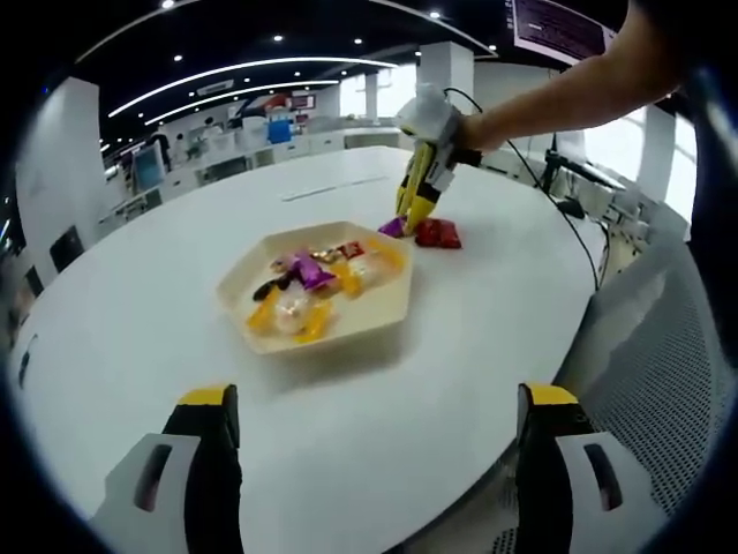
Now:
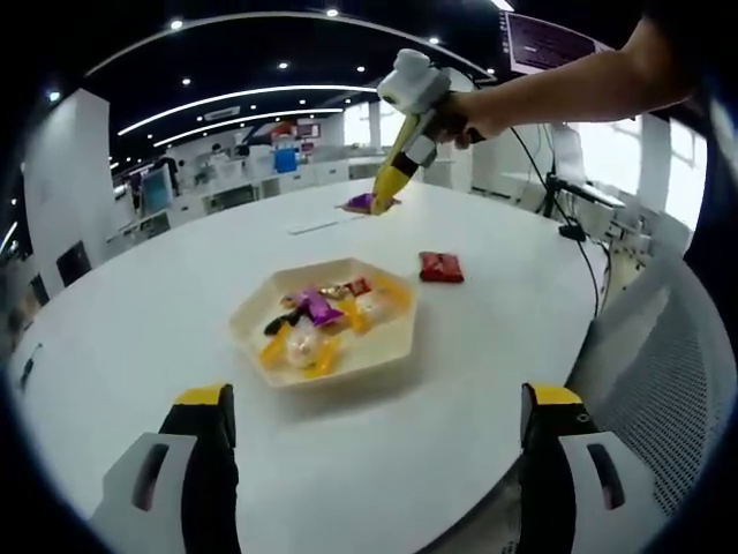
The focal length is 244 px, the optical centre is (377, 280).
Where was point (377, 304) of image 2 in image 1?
[371, 267]
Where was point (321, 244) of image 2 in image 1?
[314, 209]
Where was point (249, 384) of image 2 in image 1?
[238, 353]
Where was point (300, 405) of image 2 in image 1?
[291, 373]
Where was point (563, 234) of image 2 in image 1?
[561, 210]
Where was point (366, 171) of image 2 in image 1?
[361, 140]
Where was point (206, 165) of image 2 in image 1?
[199, 140]
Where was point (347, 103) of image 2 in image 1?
[343, 75]
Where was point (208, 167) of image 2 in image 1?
[200, 142]
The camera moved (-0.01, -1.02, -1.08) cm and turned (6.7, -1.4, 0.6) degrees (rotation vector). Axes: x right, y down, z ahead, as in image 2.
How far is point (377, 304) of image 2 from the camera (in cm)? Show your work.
In image 1: (371, 267)
Lens distortion: small
Without the rotation = (371, 267) rotated by (-6.7, 1.4, -0.6) degrees = (377, 296)
Disparity in y = 296 - 304 = -8 px, too small to triangulate
Depth by eye ≈ 28.2 cm
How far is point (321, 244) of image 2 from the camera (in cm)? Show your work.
In image 1: (314, 209)
Lens distortion: small
Without the rotation = (314, 209) rotated by (-6.7, 1.4, -0.6) degrees = (321, 240)
Disparity in y = 240 - 244 = -4 px, too small to triangulate
Depth by eye ≈ 49.0 cm
